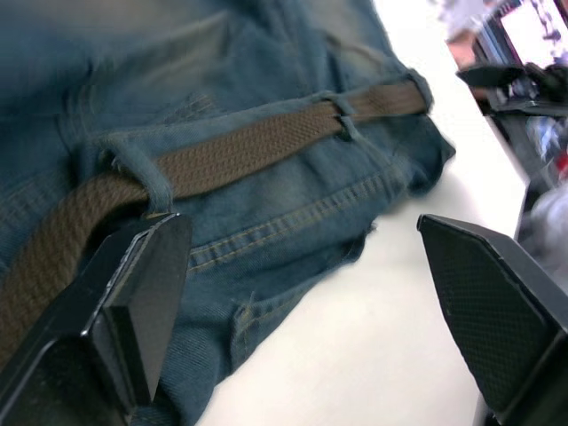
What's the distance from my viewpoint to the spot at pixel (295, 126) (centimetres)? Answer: Approximately 21.7 cm
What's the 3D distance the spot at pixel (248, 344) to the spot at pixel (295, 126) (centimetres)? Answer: Approximately 12.9 cm
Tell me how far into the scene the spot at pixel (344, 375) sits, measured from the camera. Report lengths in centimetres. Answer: Approximately 17.6 cm
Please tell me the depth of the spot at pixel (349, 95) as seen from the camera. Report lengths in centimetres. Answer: Approximately 25.6 cm
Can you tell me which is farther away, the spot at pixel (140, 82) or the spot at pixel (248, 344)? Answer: The spot at pixel (140, 82)
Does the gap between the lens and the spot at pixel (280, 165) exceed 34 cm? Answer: No
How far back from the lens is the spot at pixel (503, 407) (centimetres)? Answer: Approximately 6.5 cm
